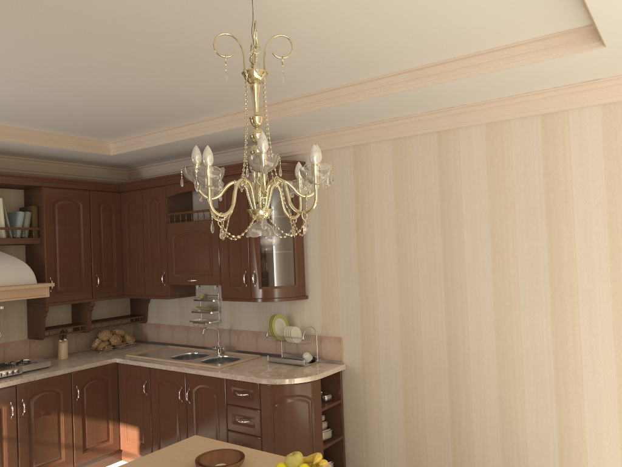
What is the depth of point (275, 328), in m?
4.00
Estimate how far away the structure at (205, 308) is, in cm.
456.1
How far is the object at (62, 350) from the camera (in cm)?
450.6
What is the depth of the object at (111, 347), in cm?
482.5
